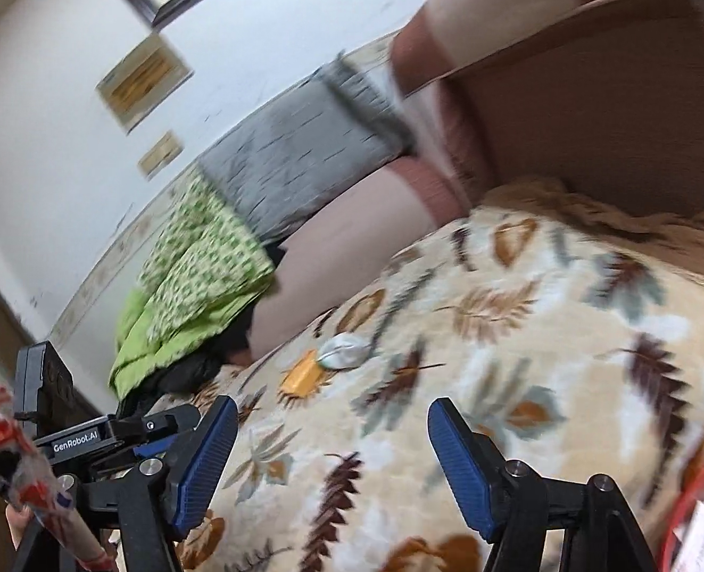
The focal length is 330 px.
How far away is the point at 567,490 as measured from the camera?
6.3cm

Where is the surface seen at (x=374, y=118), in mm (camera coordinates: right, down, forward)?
(69, -481, 852)

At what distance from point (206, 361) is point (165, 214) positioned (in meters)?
0.569

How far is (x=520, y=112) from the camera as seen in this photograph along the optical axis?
22.95 inches

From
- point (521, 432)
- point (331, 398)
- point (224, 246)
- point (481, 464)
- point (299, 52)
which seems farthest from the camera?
point (299, 52)

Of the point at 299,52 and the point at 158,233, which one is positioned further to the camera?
the point at 158,233

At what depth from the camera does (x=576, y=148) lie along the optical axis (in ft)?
1.560

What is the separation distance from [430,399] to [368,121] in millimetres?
789

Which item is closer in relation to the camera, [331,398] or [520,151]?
[331,398]

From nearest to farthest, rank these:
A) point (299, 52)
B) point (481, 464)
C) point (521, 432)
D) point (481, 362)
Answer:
point (481, 464)
point (521, 432)
point (481, 362)
point (299, 52)

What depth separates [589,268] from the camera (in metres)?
0.375

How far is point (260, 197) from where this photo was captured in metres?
0.875

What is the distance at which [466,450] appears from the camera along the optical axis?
0.082 m

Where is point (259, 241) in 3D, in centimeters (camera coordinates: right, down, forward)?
(-25.7, -12.6, 88.4)

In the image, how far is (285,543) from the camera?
11.70 inches

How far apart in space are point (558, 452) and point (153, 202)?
4.169 ft

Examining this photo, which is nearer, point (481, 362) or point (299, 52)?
point (481, 362)

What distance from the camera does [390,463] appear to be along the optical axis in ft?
1.103

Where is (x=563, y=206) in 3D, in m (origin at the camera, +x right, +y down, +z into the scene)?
(0.397, -0.157, 0.507)

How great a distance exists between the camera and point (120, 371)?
815 mm

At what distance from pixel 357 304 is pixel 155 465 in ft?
2.274

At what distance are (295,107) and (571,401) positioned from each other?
967 millimetres

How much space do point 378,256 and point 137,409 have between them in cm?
85.9
